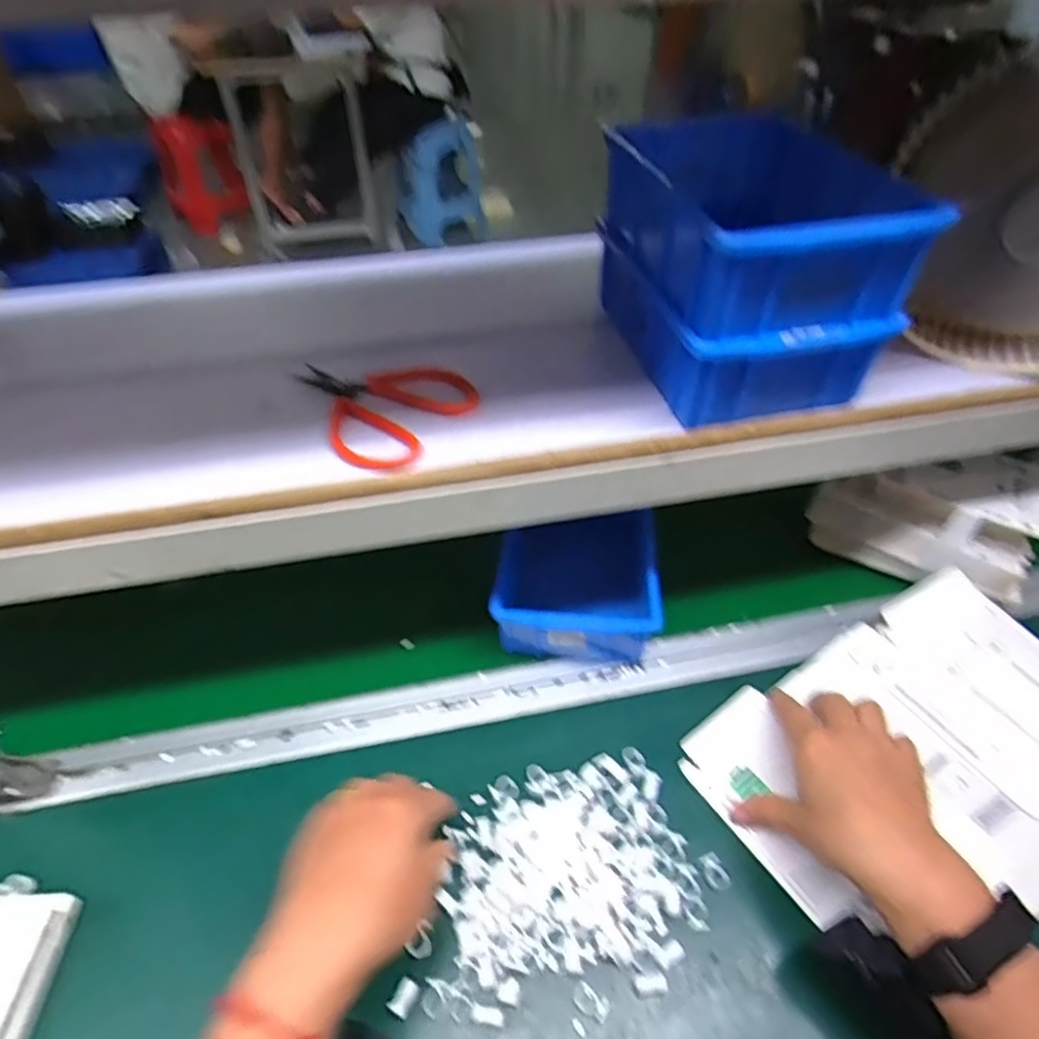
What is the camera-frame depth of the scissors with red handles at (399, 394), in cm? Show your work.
Edge pixels: (295, 379), (468, 380)
Real span across the view ≈ 11.3 cm
Span in pixels = √((468 - 295)² + (380 - 379)²) = 173 px
Focal length ≈ 650 px
Depth = focal length · real span / span in pixels = 650 · 11.3 / 173 = 42.5 cm
